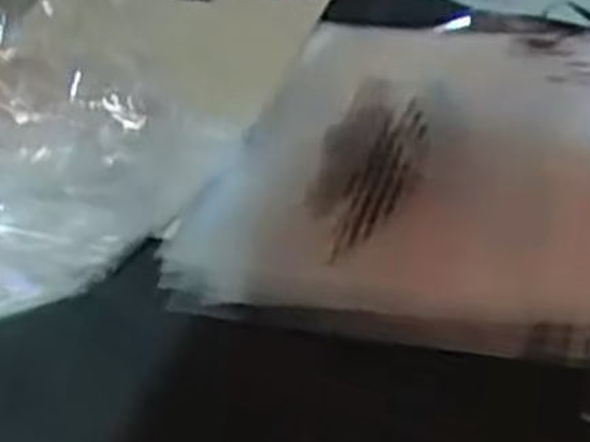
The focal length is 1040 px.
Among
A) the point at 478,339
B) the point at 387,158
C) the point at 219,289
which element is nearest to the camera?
the point at 478,339

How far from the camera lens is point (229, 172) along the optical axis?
552 mm

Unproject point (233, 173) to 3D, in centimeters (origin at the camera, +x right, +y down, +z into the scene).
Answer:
(-3.2, -2.5, 55.2)

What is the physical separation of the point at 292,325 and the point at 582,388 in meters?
0.130

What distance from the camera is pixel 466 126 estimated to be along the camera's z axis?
0.551 metres

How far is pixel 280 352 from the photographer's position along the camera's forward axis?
0.458 meters

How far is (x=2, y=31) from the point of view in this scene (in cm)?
56.5

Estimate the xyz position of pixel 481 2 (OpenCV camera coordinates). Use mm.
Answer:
(152, -180, 841)

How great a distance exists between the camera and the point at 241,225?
0.526 m

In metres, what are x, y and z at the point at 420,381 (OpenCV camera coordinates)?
(0.053, 0.068, 0.438)

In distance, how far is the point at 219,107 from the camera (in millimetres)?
575

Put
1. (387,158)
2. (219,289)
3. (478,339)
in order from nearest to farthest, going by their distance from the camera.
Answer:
(478,339) < (219,289) < (387,158)

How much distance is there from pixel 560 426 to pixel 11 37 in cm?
34.7

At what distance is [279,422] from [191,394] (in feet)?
0.140

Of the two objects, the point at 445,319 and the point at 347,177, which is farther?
the point at 347,177

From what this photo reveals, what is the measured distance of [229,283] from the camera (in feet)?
1.636

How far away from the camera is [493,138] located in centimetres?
54.9

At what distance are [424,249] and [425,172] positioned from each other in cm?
6.2

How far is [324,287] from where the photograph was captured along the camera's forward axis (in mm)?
480

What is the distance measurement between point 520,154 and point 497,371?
0.155 metres

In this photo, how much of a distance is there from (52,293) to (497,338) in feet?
0.664

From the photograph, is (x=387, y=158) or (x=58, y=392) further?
(x=387, y=158)

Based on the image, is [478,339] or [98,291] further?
[98,291]
